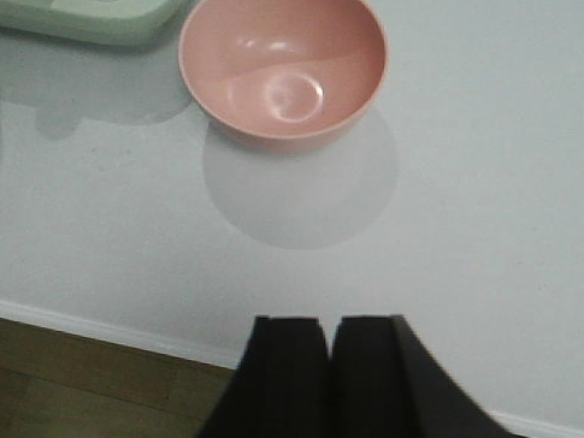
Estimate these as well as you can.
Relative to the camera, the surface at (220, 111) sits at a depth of 397 millimeters.
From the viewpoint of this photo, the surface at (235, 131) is 364 millimeters away.
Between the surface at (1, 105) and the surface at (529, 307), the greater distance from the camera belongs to the surface at (1, 105).
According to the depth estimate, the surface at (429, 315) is 371 millimeters from the camera.
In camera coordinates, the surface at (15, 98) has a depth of 433 millimeters.
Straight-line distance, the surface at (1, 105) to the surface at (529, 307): 385 millimeters.
